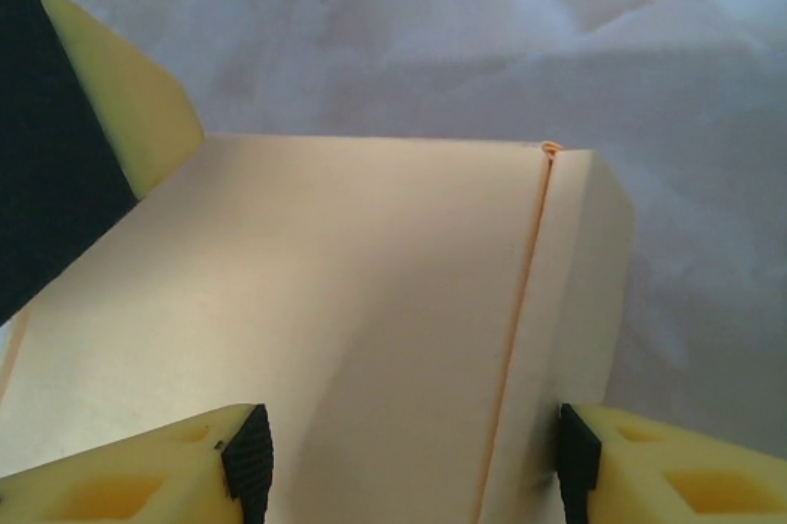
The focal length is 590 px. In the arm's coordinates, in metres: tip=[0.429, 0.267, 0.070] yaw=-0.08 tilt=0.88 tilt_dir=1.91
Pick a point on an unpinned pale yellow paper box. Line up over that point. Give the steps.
Unpinned pale yellow paper box: pixel (412, 296)
Going straight down, the gripper lands at: (416, 434)
Gap right in the picture ~ -0.001 m
Gap up in the picture ~ 0.022 m
Picture right, in the arm's axes = (cos(yaw), sin(yaw)) = (cos(-0.08), sin(-0.08)) = (0.997, -0.080)
Picture up, in the arm's axes = (-sin(yaw), cos(yaw)) = (0.080, 0.997)
Move = gap right * picture right + gap up * picture up = -0.001 * (0.997, -0.080) + 0.022 * (0.080, 0.997) = (0.001, 0.022) m
New position = tip + move = (0.429, 0.267) + (0.001, 0.022) = (0.430, 0.289) m
Distance to move = sqrt(0.001**2 + 0.022**2) = 0.022 m
Already lined up (within 0.02 m)? 0.022 >= 0.02, so no
